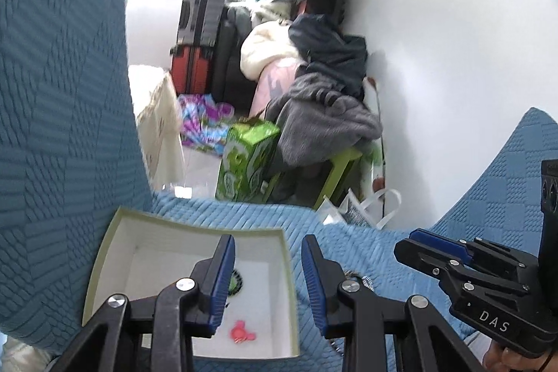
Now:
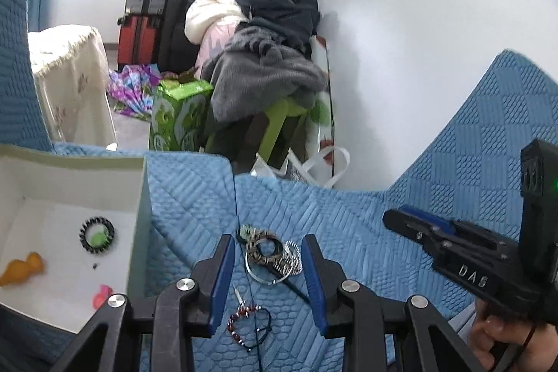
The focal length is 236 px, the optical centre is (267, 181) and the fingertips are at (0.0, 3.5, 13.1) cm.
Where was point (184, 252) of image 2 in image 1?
[304, 297]
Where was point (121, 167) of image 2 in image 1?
[256, 235]
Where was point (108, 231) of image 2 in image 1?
[237, 278]
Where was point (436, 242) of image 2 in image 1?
[455, 280]
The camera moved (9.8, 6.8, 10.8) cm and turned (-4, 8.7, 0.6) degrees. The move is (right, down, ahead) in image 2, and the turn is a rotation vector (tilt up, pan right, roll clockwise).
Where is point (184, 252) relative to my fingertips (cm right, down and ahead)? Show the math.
Match in image 1: (304, 297)
Lens distortion: too large to triangulate
Depth ~ 26.9 cm
Right of the camera ~ -10.2 cm
Down from the camera ~ 8.8 cm
From the fingertips = (right, down, depth) - fingertips = (-10.2, 8.8, 26.9) - (0.0, 3.5, 13.1) = (-10.2, 5.3, 13.8) cm
Between the fingers? no
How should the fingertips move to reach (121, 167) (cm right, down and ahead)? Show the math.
Match in image 1: (256, 235)
Lens distortion: too large to triangulate
Depth ~ 21.1 cm
Right of the camera ~ -15.1 cm
Down from the camera ~ -1.4 cm
From the fingertips = (right, down, depth) - fingertips = (-15.1, -1.4, 21.1) - (0.0, 3.5, 13.1) = (-15.1, -4.9, 8.0) cm
Between the fingers? no
